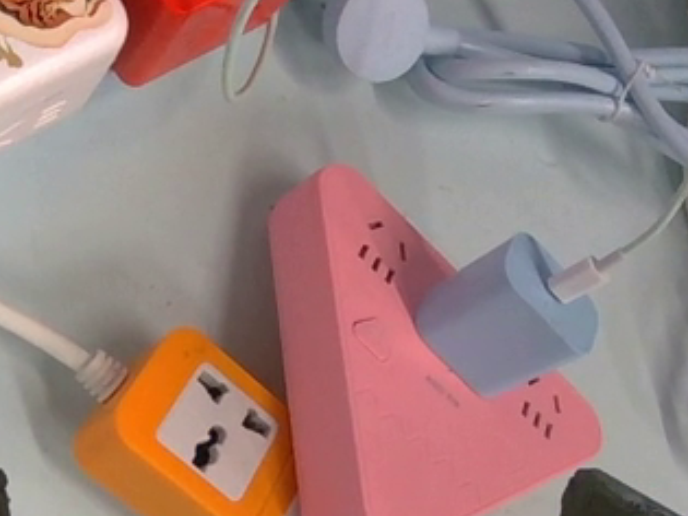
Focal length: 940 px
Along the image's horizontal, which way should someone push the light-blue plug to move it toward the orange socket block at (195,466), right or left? left
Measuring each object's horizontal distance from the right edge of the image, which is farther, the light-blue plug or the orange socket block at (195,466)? the orange socket block
